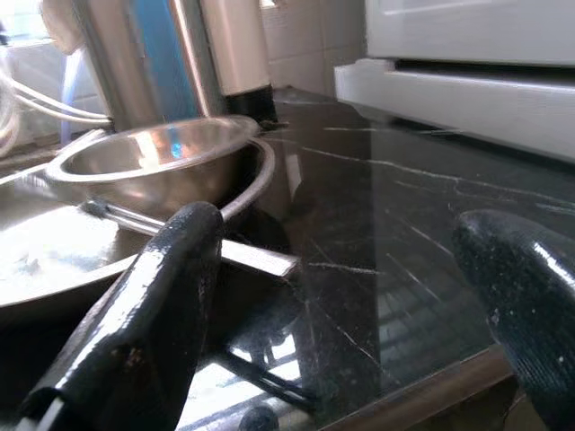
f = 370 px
Looking through the camera, point column 333, row 262 is about 16.7 cm away.
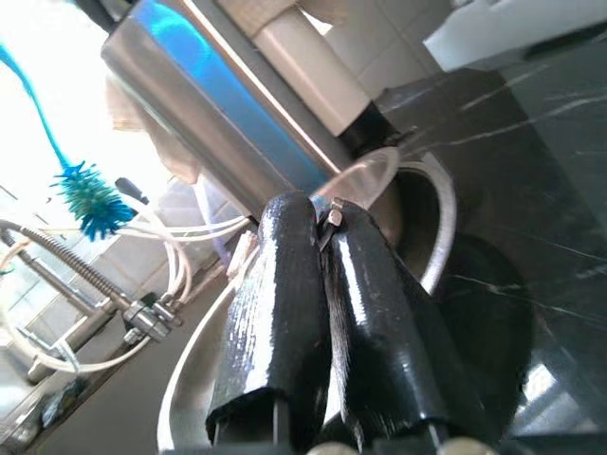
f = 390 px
Looking through the camera, point column 534, row 306 is about 12.9 cm away.
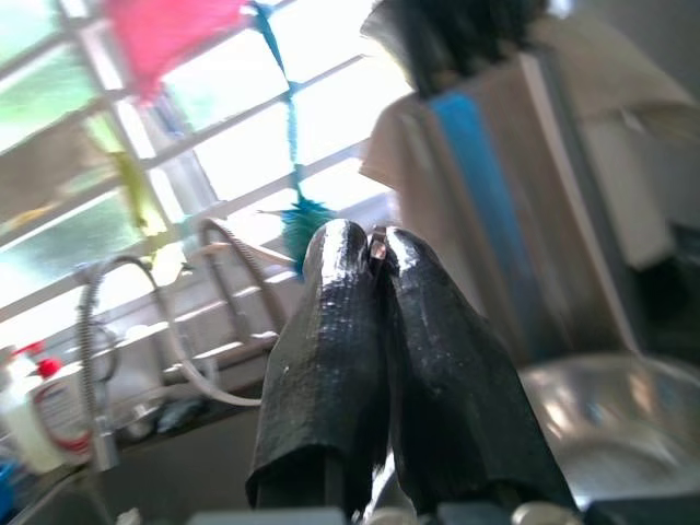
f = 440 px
Looking through the camera, point column 199, row 404 is about 62.6 cm away.
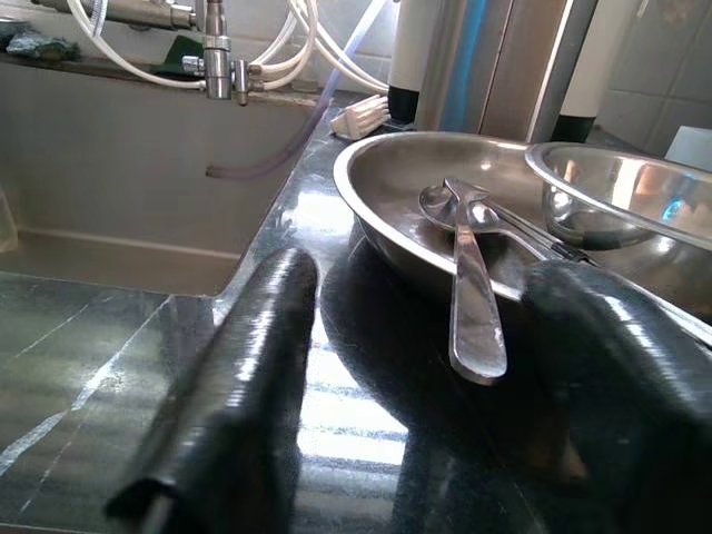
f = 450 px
Looking through the camera, point column 307, row 233 is about 20.3 cm away.
